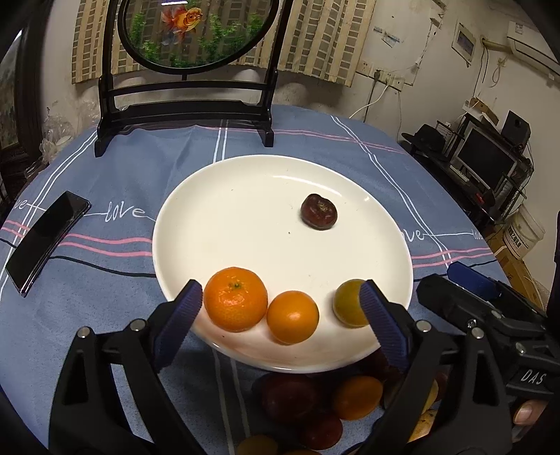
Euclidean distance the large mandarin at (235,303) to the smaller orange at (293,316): 3.8 centimetres
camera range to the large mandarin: 12.5 centimetres
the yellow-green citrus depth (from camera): 14.6 centimetres
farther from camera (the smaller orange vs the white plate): The white plate
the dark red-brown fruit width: 4.3 centimetres
